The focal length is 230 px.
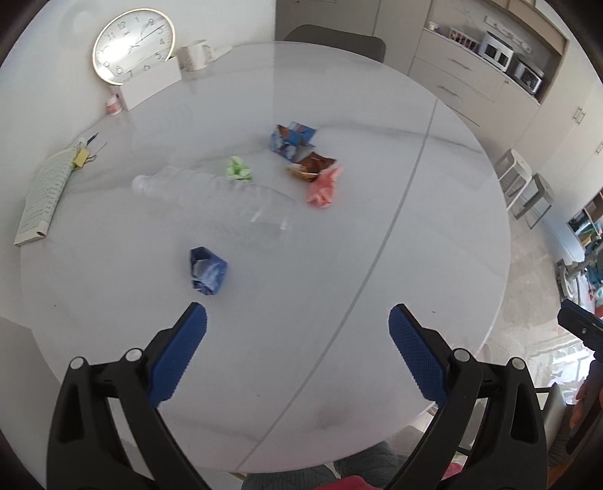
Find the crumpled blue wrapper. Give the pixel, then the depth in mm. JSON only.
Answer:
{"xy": [208, 271], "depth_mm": 214}

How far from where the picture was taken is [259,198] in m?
0.226

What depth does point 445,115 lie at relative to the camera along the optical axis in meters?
0.494

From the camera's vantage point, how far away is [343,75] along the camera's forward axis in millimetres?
530

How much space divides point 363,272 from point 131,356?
0.243 metres

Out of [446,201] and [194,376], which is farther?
[446,201]

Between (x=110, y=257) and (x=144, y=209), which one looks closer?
(x=110, y=257)

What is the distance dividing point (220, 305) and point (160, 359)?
17.5 centimetres

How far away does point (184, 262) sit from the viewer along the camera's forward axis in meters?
0.252

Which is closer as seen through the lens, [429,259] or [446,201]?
[429,259]

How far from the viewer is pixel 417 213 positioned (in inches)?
12.20

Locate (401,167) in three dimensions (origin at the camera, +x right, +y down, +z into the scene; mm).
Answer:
(180, -135, 354)

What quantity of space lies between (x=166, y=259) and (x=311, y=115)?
14.21 inches

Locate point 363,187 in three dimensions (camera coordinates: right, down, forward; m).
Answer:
(0.096, -0.084, 0.322)

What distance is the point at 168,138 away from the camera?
35.6 cm

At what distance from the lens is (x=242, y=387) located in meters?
0.197

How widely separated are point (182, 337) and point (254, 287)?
16.4 centimetres

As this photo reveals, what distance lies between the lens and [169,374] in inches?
2.62
